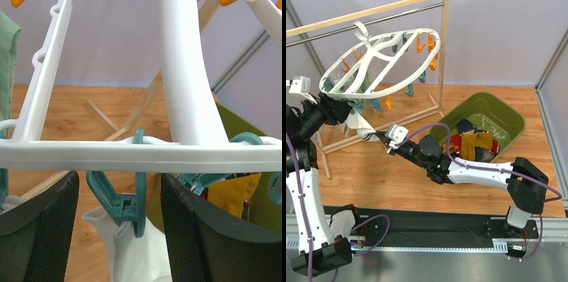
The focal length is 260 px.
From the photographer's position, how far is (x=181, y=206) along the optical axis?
10.3cm

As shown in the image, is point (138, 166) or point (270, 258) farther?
point (138, 166)

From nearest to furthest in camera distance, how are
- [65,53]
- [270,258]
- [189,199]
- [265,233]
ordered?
[270,258], [265,233], [189,199], [65,53]

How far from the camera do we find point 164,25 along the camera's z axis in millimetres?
176

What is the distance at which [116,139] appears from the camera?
0.65 meters

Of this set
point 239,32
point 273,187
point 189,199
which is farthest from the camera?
point 239,32

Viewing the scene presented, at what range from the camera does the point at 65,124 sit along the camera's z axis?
0.65 meters

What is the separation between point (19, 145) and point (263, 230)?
101 millimetres

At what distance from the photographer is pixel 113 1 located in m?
0.60

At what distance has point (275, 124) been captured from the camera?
0.96 metres

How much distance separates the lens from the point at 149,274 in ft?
0.54

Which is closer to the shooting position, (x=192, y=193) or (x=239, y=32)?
(x=192, y=193)

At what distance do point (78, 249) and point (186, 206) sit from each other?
0.46m

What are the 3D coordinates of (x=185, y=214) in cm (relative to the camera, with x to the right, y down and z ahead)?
(1.6, 2.7, 9.6)

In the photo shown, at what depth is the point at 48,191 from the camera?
0.11 m

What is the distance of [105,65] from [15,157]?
678 mm

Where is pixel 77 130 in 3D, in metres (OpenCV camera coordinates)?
(-0.164, -0.026, 0.660)

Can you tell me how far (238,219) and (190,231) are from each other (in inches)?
0.64

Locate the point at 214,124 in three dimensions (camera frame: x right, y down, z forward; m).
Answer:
(0.036, -0.008, 0.133)

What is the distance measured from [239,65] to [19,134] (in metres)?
1.05

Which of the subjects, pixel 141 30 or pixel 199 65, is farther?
pixel 141 30

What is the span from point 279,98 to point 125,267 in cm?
94.7

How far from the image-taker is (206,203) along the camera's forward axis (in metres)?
0.10
